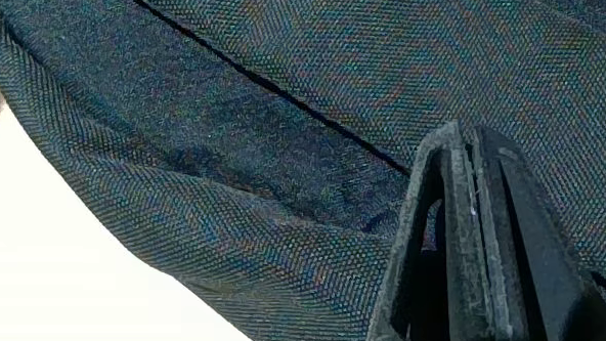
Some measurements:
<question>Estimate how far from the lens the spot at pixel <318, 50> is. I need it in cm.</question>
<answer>12.4 cm or so.</answer>
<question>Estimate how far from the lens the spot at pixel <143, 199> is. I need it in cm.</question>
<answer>12.7 cm or so.</answer>
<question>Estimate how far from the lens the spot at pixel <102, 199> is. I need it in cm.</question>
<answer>13.2 cm or so.</answer>
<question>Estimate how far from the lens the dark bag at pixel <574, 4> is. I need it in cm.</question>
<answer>11.8 cm or so.</answer>
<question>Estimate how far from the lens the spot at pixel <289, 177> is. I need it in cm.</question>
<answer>12.5 cm or so.</answer>
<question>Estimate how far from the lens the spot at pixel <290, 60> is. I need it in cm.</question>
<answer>12.6 cm or so.</answer>
